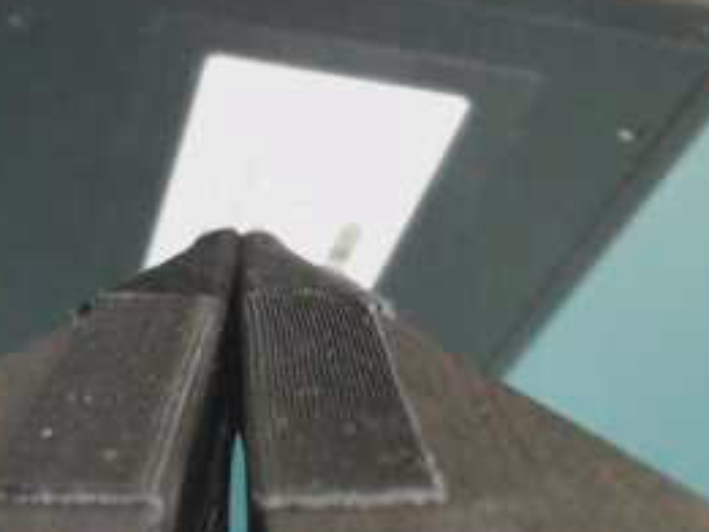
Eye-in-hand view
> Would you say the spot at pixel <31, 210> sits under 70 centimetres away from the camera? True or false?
True
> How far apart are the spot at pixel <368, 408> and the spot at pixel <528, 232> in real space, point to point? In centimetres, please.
About 20.7 centimetres
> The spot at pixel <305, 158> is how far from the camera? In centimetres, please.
About 28.9 centimetres
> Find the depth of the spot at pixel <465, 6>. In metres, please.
About 0.250 metres
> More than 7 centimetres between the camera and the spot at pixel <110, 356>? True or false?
True
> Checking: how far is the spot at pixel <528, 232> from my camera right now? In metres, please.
About 0.307 metres
